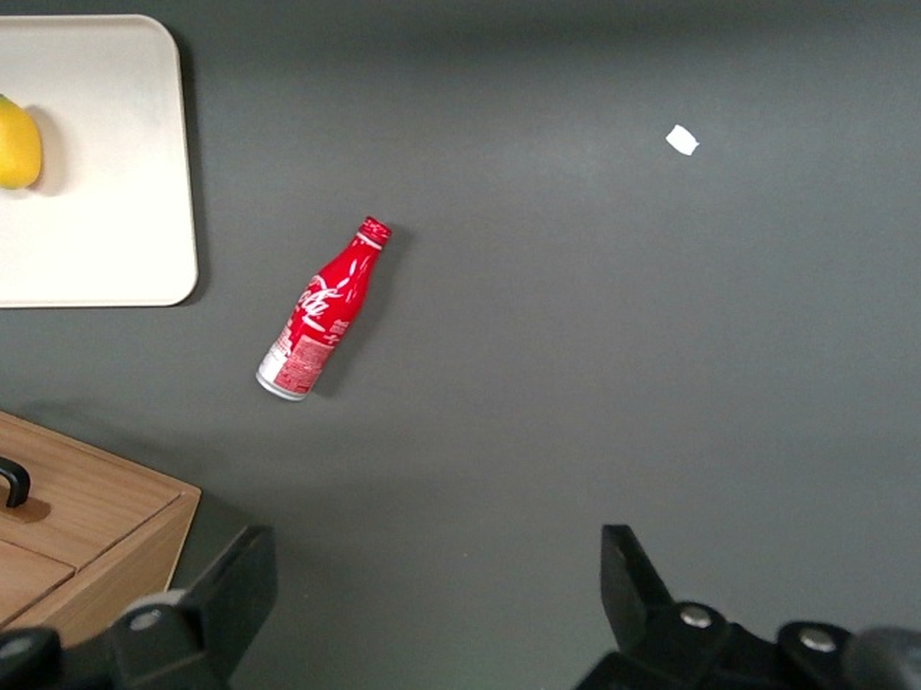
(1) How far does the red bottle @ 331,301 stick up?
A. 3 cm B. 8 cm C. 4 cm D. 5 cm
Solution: D.
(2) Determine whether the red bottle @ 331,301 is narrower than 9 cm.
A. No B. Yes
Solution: B.
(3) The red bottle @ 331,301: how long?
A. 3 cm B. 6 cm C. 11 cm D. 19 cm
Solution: D.
